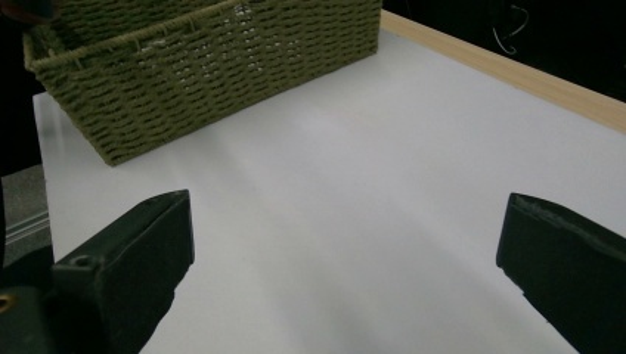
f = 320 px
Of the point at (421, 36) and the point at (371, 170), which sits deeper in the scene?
the point at (421, 36)
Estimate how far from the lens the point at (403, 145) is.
32.6 centimetres
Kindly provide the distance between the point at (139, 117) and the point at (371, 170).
24.0 centimetres
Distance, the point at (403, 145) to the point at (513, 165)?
10.3 centimetres
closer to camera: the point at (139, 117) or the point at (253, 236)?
the point at (253, 236)
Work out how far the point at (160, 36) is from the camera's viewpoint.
29.5 centimetres
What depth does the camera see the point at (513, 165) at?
30.2 centimetres
